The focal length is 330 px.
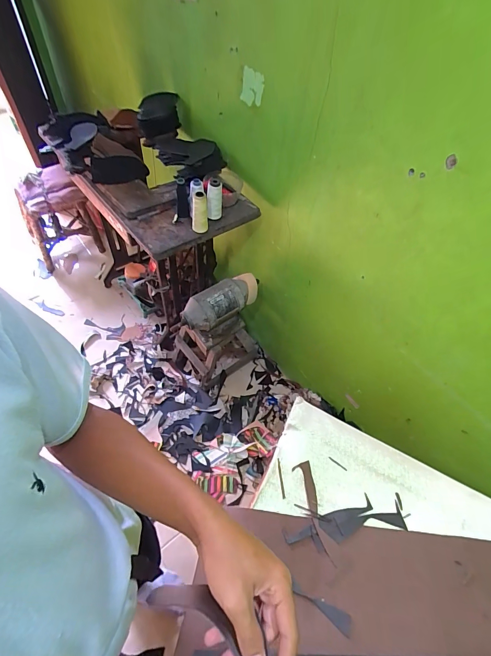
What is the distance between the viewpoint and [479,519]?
1.846 ft

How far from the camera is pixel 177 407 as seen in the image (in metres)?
1.420

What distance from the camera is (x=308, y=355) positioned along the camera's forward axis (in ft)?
4.556

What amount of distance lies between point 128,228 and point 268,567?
90.8cm

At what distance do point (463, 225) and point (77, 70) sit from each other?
7.218ft

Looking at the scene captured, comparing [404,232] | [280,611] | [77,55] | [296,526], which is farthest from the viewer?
[77,55]

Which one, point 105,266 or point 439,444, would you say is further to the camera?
point 105,266

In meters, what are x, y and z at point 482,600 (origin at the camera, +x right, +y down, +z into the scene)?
(0.356, 0.408, 0.497)

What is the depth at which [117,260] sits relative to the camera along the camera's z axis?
1762 millimetres

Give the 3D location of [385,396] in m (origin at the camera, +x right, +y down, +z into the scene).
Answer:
(0.461, 0.224, 1.091)

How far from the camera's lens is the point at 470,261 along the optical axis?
681 millimetres

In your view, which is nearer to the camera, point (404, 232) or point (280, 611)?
point (280, 611)

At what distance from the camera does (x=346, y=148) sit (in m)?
0.769

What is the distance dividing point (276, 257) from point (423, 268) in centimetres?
55.9

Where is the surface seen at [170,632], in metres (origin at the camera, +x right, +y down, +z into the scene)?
(-0.226, 0.916, 1.000)

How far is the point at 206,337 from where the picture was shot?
1226 millimetres

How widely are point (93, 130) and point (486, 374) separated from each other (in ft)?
4.400

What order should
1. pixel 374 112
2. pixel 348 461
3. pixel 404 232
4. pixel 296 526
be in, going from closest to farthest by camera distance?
pixel 296 526
pixel 348 461
pixel 374 112
pixel 404 232

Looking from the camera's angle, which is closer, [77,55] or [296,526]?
[296,526]

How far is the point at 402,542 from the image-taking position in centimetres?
53.8

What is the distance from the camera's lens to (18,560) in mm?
223

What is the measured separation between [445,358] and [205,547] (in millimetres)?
793

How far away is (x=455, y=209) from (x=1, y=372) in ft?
2.555
